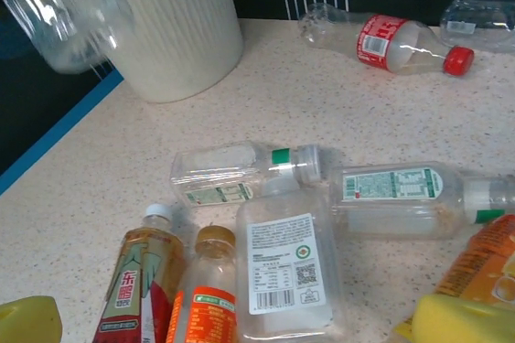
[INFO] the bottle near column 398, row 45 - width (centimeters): 6.1
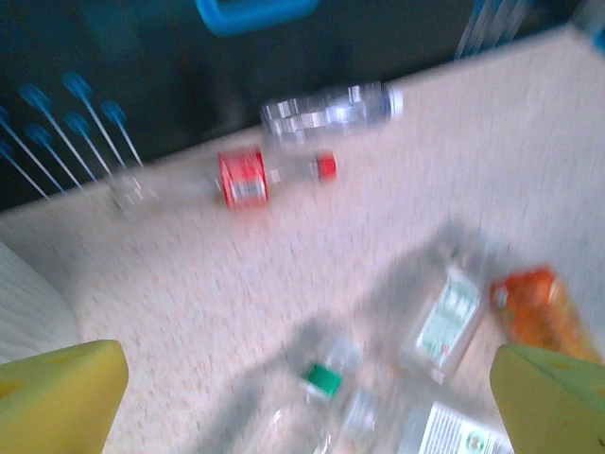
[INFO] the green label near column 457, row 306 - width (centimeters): 3.1
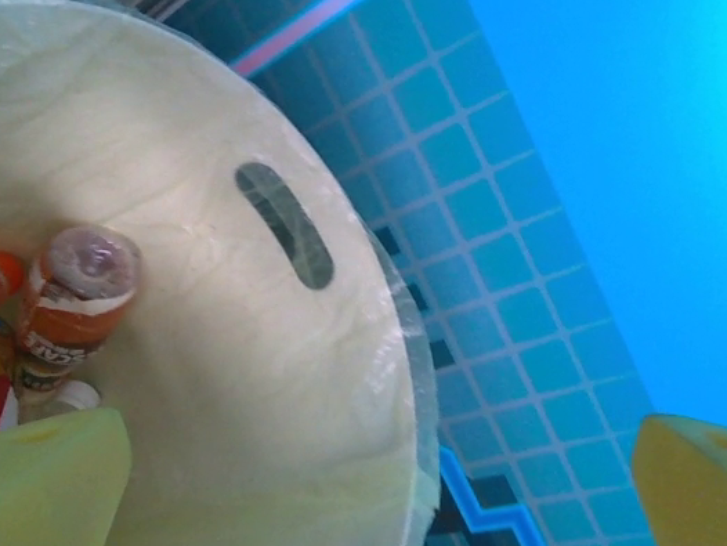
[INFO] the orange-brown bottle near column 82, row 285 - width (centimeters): 5.5
